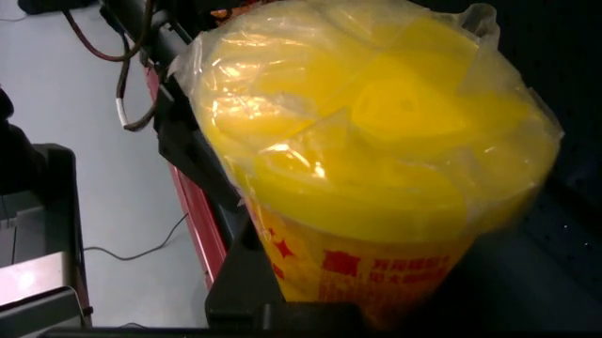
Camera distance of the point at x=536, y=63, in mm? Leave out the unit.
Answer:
303
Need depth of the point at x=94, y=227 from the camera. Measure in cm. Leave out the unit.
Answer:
126.3
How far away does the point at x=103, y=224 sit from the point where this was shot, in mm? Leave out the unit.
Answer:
1272
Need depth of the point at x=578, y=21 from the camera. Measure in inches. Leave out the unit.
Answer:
10.6
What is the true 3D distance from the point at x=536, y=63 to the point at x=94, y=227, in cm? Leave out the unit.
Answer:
148.8
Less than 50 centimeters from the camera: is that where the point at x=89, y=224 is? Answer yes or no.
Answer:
no
